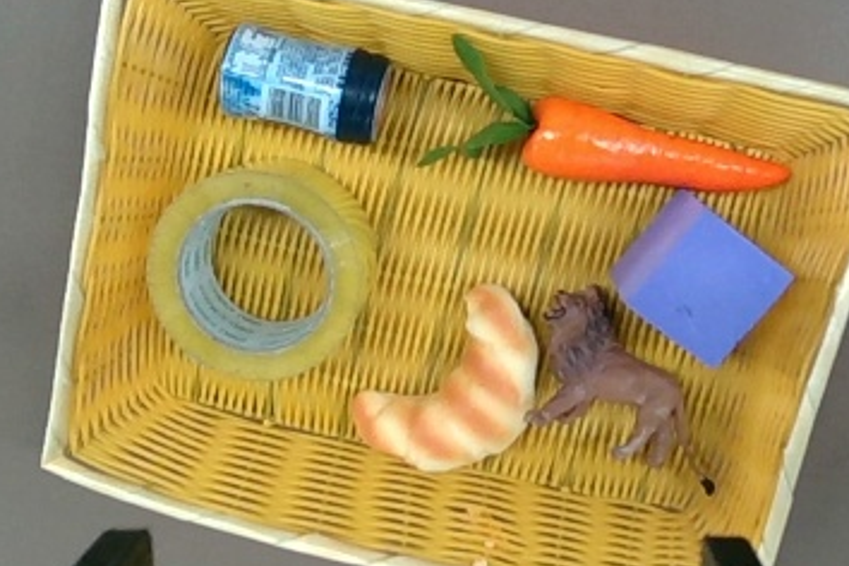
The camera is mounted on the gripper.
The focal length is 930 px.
If a finger tracing straight across the picture must touch the croissant seen at <456, 425> before the tape seen at <233, 341>, does it start from the left or right? Return JSON.
Answer: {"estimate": "right"}
To describe the yellow basket seen at <564, 526> compared to the tape seen at <233, 341> in real life, which word is accurate, smaller or bigger? Return JSON.
Answer: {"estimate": "bigger"}
If the two objects switched spots, which would shift right in the camera's view, the tape seen at <233, 341> or the croissant seen at <456, 425>? Return JSON.
Answer: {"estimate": "the tape"}
If you could just squeeze the yellow basket seen at <564, 526> through an opening, would the purple block seen at <691, 274> make it through that same opening? Return JSON.
Answer: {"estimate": "yes"}
Scanning the photo from top to bottom, which of the purple block seen at <691, 274> or the croissant seen at <456, 425> would you reach last? Return JSON.
Answer: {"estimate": "the croissant"}
